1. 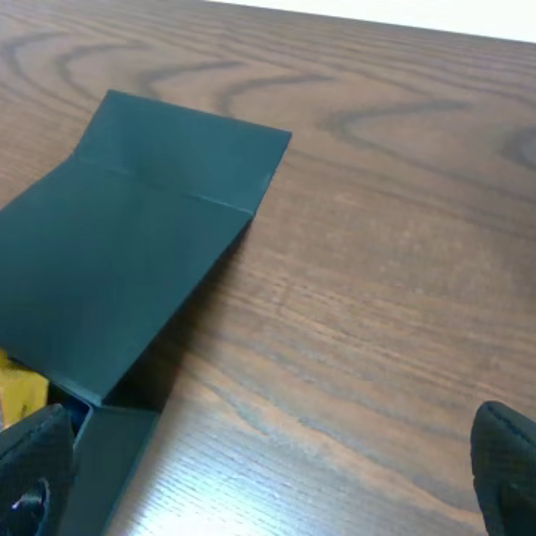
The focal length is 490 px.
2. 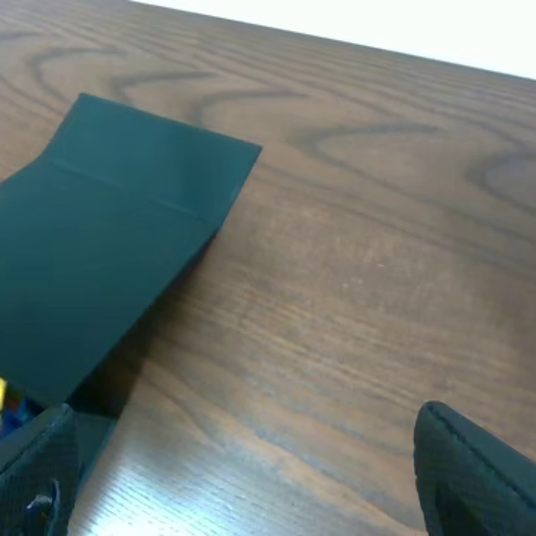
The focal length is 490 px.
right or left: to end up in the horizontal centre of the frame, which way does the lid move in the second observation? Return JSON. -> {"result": "right"}
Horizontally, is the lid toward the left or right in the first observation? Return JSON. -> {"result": "left"}
